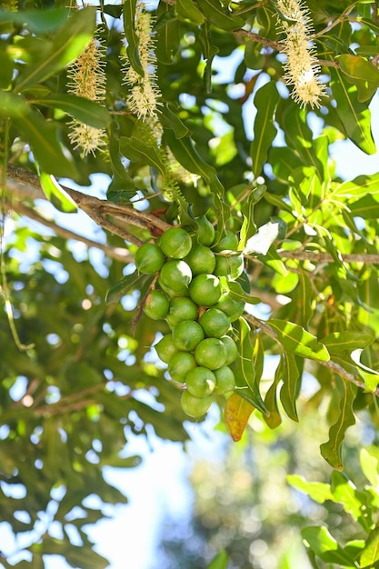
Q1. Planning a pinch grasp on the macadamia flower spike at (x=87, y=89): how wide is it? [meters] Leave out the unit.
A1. 0.035

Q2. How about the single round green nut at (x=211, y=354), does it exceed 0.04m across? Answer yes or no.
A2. No.

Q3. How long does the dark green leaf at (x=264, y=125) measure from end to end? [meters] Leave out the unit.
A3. 0.102

